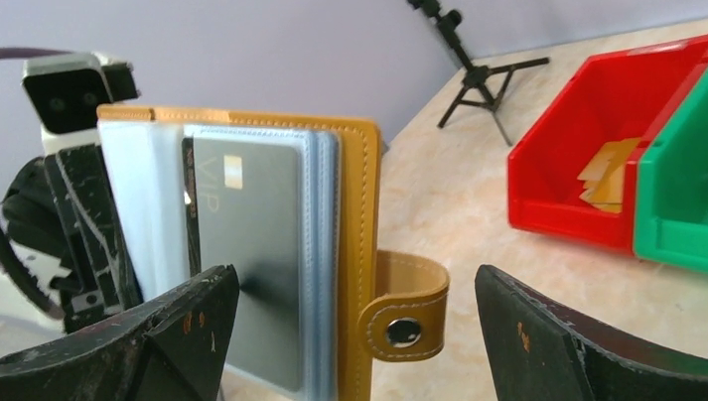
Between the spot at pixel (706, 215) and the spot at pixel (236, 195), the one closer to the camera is the spot at pixel (236, 195).
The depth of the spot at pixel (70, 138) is 0.279 meters.
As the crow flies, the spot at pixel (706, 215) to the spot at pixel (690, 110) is 0.080 meters.
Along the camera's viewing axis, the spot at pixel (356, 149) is 0.123 meters out.
